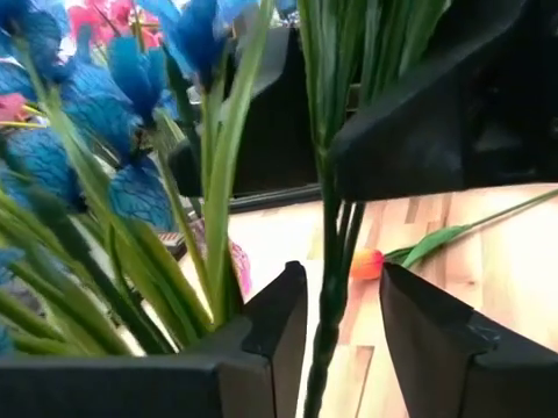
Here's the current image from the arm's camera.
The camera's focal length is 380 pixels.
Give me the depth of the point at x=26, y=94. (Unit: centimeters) Around 10.1 centimeters.
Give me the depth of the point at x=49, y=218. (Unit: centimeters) Around 9.8 centimeters.
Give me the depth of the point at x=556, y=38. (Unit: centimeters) Around 8.5 centimeters.
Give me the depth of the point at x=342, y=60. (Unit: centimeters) Around 8.9 centimeters.
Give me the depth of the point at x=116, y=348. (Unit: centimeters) Around 9.9 centimeters.
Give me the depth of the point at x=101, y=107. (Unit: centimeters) Around 9.6 centimeters.
